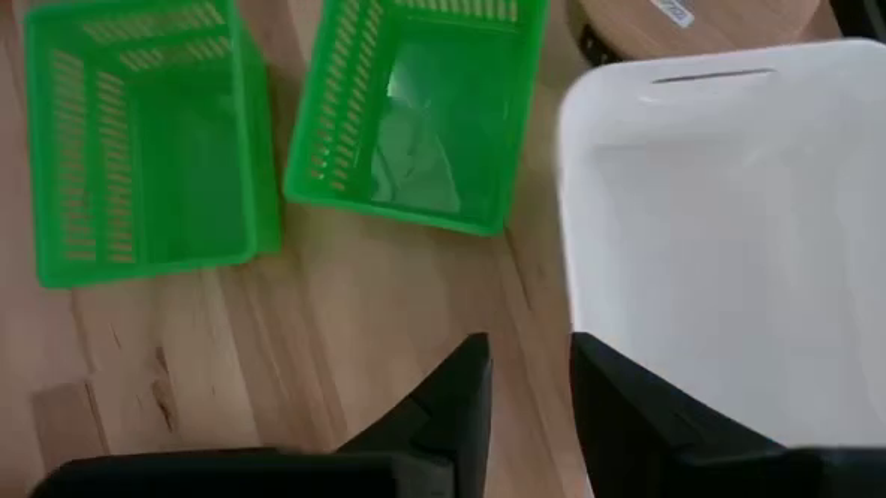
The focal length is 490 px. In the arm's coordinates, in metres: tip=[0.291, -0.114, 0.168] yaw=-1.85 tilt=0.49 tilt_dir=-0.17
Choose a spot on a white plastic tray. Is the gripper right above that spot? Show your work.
White plastic tray: pixel (759, 263)
Spot straight below the gripper: (521, 341)
Error right in the picture ≈ 0.135 m
Error up in the picture ≈ 0.044 m
Picture right, in the arm's axes = (cos(yaw), sin(yaw)) = (cos(-1.85), sin(-1.85)) = (-0.276, -0.961)
Picture up, in the arm's axes = (-sin(yaw), cos(yaw)) = (0.961, -0.276)
Move = error right · picture right + error up · picture up = 0.135 · (-0.276, -0.961) + 0.044 · (0.961, -0.276) = (0.005, -0.142) m
New position = tip + move = (0.291, -0.114) + (0.005, -0.142) = (0.296, -0.256) m
Length of the move = √(0.005² + (-0.142)²) = 0.142 m
Lined up (within 0.02 m)? 0.142 ≥ 0.02, so no
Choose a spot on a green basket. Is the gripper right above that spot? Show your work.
Green basket: pixel (151, 142)
Spot straight below the gripper: (521, 341)
Error right in the picture ≈ -0.233 m
Error up in the picture ≈ 0.124 m
Picture right, in the arm's axes = (cos(yaw), sin(yaw)) = (cos(-1.85), sin(-1.85)) = (-0.276, -0.961)
Picture up, in the arm's axes = (-sin(yaw), cos(yaw)) = (0.961, -0.276)
Move = error right · picture right + error up · picture up = -0.233 · (-0.276, -0.961) + 0.124 · (0.961, -0.276) = (0.183, 0.190) m
New position = tip + move = (0.291, -0.114) + (0.183, 0.190) = (0.474, 0.076) m
Length of the move = √(0.183² + 0.190²) = 0.264 m
Lined up (within 0.02 m)? 0.264 ≥ 0.02, so no
